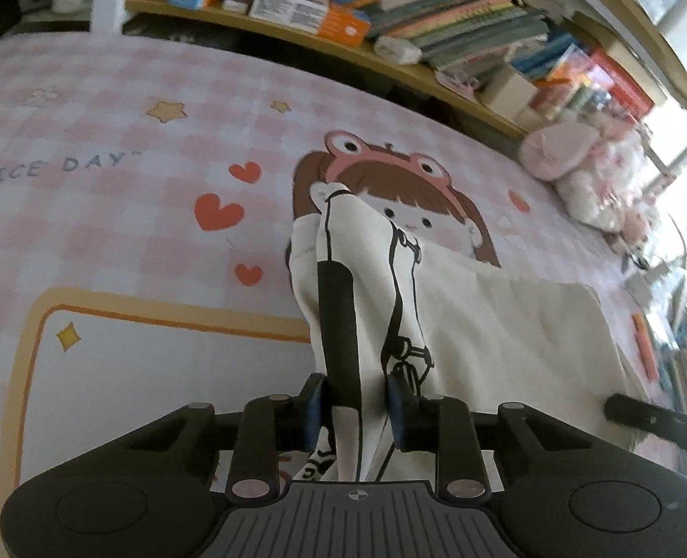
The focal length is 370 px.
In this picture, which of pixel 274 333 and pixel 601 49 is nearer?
pixel 274 333

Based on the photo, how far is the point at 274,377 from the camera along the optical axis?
0.181 m

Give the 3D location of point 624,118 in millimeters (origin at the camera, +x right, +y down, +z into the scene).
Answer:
(506, -300, 472)

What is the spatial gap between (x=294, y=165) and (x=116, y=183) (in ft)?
0.455

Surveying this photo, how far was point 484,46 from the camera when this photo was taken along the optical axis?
0.427 meters

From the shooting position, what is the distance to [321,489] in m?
0.060

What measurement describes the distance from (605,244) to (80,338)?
0.674 meters

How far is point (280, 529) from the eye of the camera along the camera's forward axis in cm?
4.9

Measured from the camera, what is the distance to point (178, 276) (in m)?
0.192

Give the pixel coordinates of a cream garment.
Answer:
[496, 327]

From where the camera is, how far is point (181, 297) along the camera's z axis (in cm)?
18.6

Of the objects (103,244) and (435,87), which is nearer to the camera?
(103,244)

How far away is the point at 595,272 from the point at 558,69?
0.318 m

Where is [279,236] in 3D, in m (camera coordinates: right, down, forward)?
(-0.042, -0.028, 0.237)

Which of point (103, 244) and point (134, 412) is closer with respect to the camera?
point (134, 412)

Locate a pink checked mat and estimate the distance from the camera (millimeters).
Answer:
(112, 209), 196 millimeters

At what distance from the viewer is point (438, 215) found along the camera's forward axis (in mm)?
322

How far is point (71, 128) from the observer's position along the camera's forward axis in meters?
0.214

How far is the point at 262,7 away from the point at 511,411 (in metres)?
0.461
